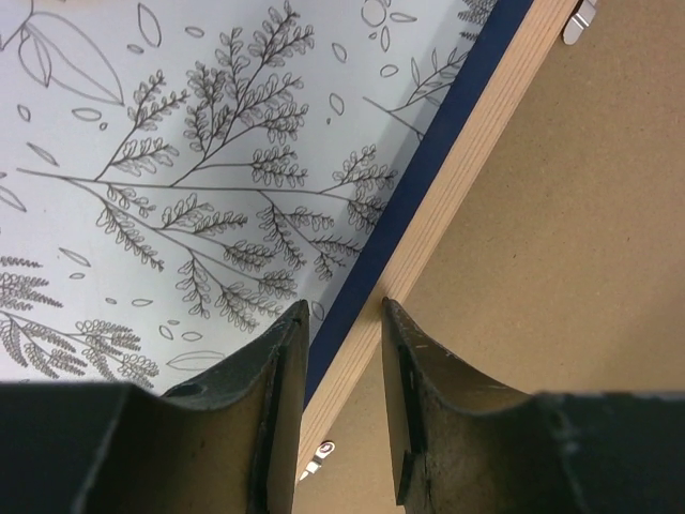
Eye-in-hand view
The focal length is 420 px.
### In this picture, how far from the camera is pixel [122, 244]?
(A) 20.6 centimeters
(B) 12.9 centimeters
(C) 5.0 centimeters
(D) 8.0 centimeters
(B)

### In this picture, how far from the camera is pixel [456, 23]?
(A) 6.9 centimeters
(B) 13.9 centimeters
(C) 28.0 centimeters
(B)

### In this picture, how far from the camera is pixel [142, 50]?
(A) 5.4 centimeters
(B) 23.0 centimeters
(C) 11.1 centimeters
(C)

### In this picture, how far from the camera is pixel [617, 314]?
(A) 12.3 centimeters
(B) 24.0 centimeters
(B)

